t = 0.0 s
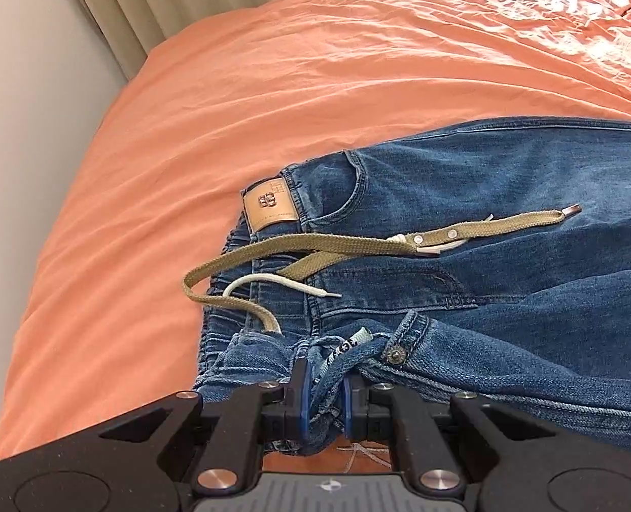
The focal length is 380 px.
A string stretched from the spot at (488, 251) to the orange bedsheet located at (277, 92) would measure 38.8 cm.
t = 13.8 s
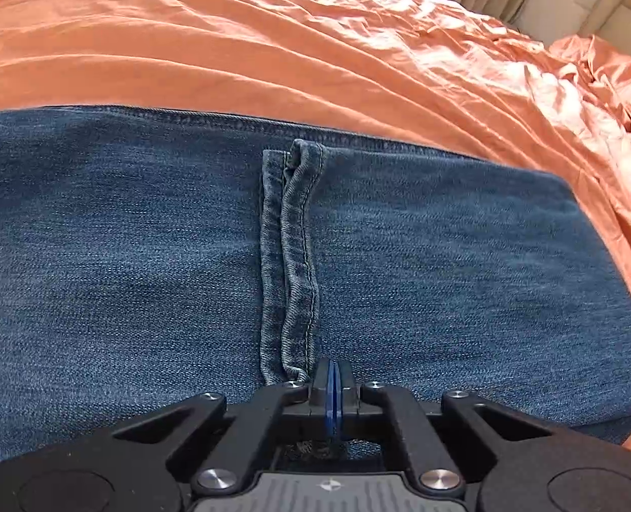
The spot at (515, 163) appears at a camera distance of 31.2 cm.
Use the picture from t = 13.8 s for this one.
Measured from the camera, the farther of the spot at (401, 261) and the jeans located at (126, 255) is the spot at (401, 261).
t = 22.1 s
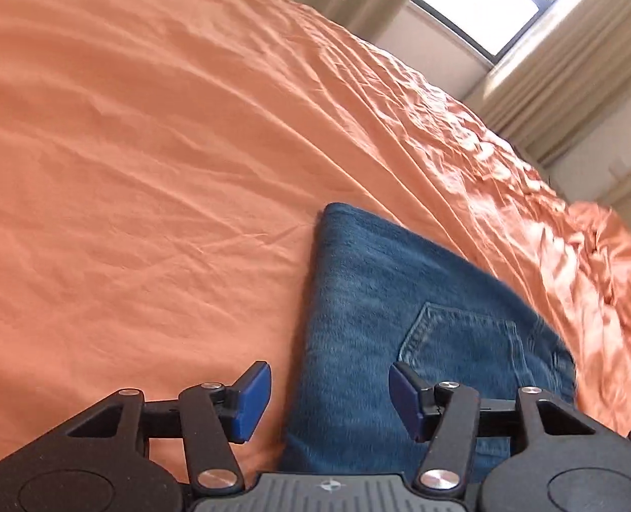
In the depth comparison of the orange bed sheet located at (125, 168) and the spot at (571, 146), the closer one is the orange bed sheet located at (125, 168).
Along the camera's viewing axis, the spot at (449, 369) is 27.0 cm out.
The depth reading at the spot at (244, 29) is 48.6 cm.
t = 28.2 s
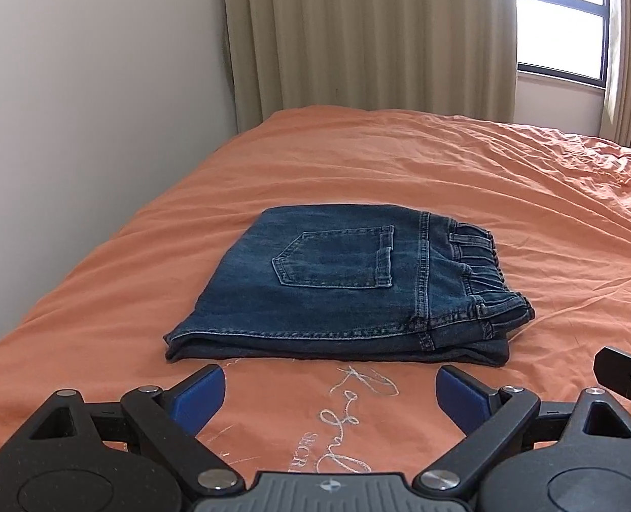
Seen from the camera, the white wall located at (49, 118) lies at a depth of 77.8 cm.
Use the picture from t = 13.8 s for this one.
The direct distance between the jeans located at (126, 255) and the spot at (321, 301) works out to 9.3 cm.
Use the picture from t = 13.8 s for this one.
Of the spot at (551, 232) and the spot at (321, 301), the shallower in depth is the spot at (321, 301).
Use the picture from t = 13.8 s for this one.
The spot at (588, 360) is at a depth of 17.5 cm.
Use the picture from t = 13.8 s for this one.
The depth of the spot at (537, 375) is 16.3 cm.
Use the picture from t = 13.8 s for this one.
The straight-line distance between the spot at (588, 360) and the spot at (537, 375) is 4.8 cm.
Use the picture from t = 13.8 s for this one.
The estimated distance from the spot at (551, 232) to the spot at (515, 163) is 9.4 cm.
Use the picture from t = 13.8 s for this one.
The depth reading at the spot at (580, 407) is 15.3 cm.
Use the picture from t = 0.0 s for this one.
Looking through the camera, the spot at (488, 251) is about 28.8 cm away.
